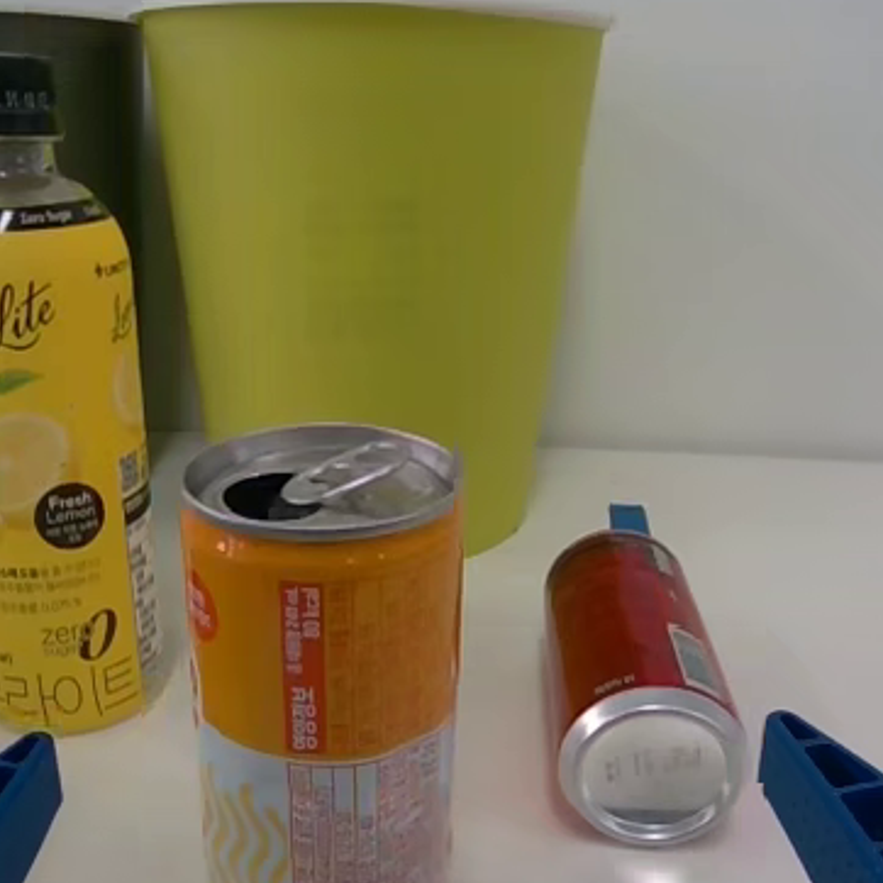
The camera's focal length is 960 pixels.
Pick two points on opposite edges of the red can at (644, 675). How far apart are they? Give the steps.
Real span ≈ 5.4 cm
Opposite edges: (547, 684), (719, 669)
Apparent span = √((719 − 547)² + (684 − 669)²) = 173 px
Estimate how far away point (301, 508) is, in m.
0.17
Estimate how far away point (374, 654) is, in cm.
16.2
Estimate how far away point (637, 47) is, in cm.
49.1
